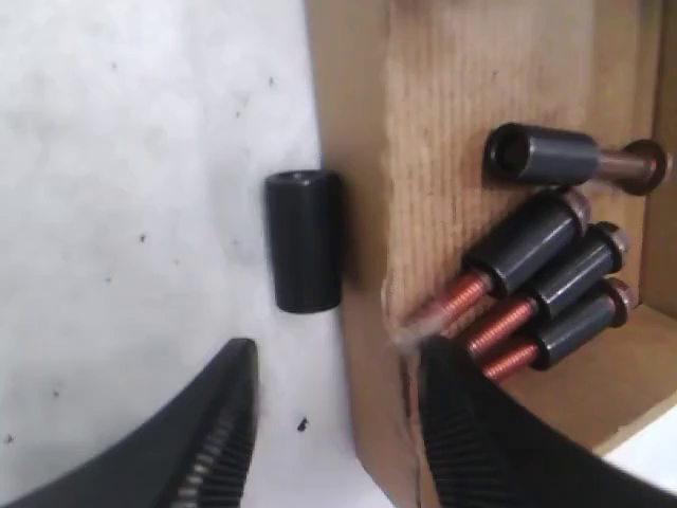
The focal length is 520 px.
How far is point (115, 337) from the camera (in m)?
0.124
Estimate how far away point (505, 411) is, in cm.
8.5
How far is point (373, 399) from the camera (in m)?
0.150
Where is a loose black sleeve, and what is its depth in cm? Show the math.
Pixel: (304, 240)
Edge pixels: (302, 171), (311, 312)
Size in pixels = √((311 - 302)² + (312 - 171)²) = 141 px
True size ≈ 3.7 cm
Distance = focal length × true size / size in pixels = 520 × 3.7 / 141 = 13.6 cm
